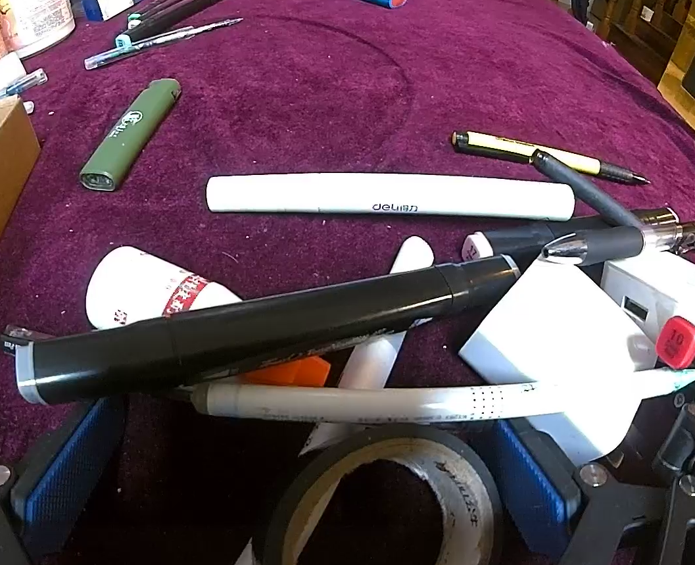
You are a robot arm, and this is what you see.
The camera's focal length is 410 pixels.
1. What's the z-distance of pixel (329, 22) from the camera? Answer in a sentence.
Its depth is about 27.6 cm.
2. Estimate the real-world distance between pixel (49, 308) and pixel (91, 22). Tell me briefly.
Approximately 34.3 cm.
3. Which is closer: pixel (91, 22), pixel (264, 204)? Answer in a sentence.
Pixel (264, 204) sits closer.
